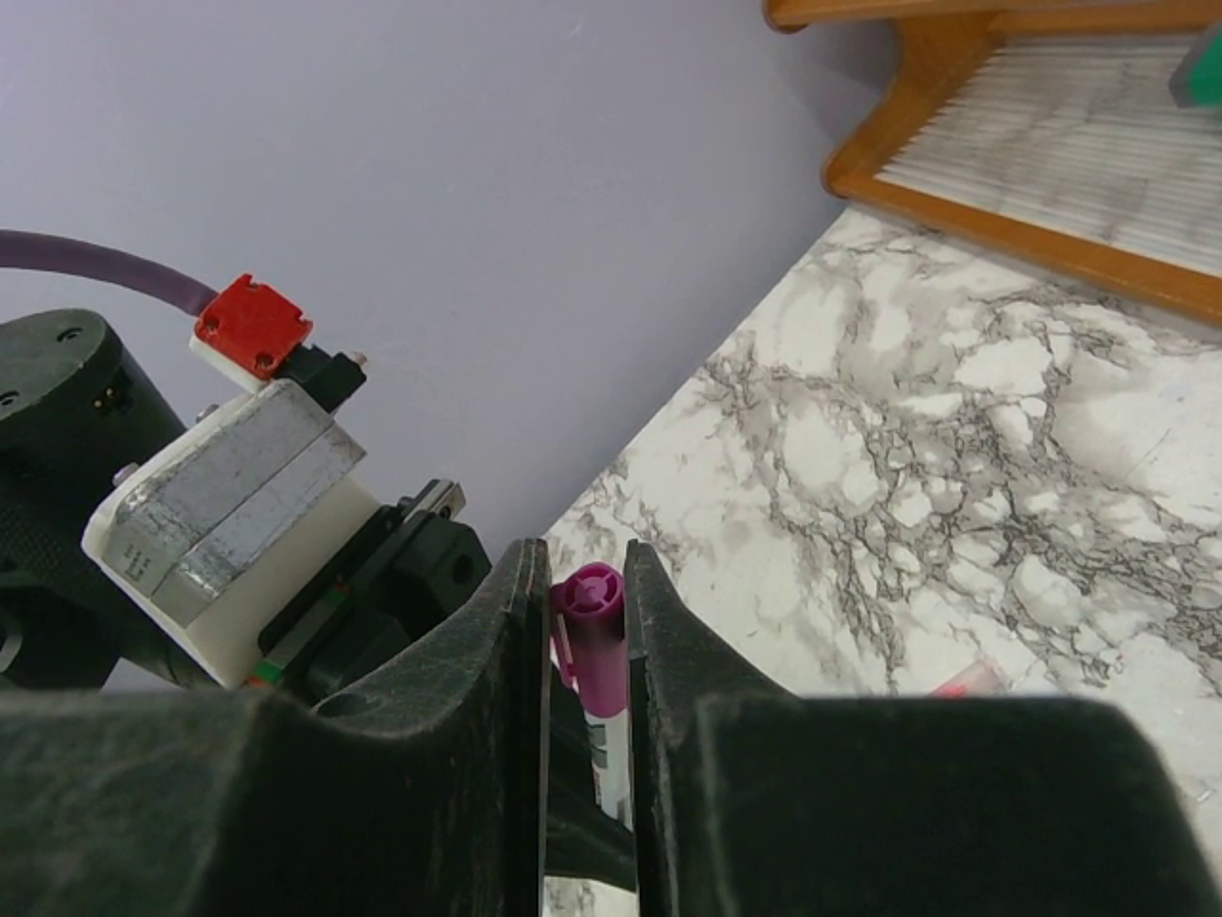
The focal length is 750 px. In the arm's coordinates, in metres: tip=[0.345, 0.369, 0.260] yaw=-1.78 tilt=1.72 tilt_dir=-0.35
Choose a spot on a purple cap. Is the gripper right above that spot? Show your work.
Purple cap: pixel (587, 602)
Where the gripper would land: below the picture
Offset right in the picture ≈ 0.005 m
Offset up in the picture ≈ -0.016 m (measured parallel to the ground, though from here the point appears above the landing spot)
Picture right, in the arm's axes = (cos(yaw), sin(yaw)) = (cos(-1.78), sin(-1.78)) = (-0.208, -0.978)
Picture up, in the arm's axes = (-sin(yaw), cos(yaw)) = (0.978, -0.208)
Move = offset right × picture right + offset up × picture up = 0.005 × (-0.208, -0.978) + (-0.016) × (0.978, -0.208) = (-0.017, -0.002) m
Target = tip + move = (0.345, 0.369) + (-0.017, -0.002) = (0.328, 0.367) m
Distance to move = √((-0.017)² + (-0.002)²) = 0.017 m
Lined up (within 0.02 m)? 0.017 < 0.02, so yes
